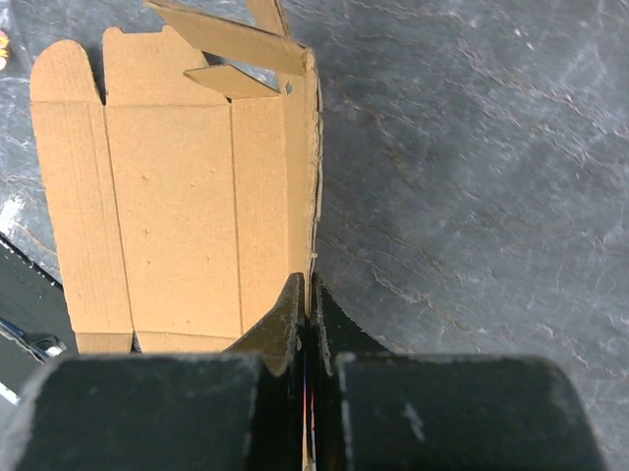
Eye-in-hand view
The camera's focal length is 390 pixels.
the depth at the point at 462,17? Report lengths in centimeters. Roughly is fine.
Roughly 22 centimeters.
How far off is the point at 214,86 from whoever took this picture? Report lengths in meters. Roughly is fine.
The camera is 0.24 meters from the point at 214,86.
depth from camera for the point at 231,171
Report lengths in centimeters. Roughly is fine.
Approximately 25 centimeters.
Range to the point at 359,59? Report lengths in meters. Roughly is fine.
Estimated at 0.24 meters.
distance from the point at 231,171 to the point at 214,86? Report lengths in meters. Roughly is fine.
About 0.05 meters.
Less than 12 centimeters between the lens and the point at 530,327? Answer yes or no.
No
